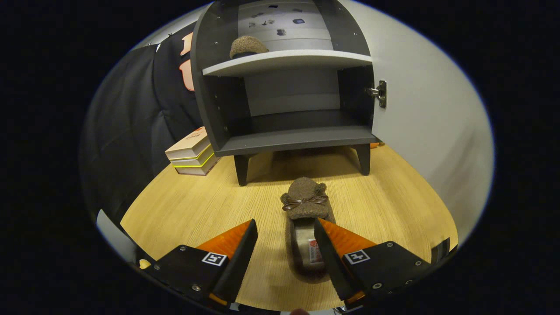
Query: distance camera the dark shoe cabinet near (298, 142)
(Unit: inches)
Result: 10.0
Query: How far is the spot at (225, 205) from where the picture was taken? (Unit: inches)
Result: 11.3
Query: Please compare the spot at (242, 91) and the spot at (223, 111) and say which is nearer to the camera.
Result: spot at (223, 111)
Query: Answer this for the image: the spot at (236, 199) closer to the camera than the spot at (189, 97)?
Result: yes
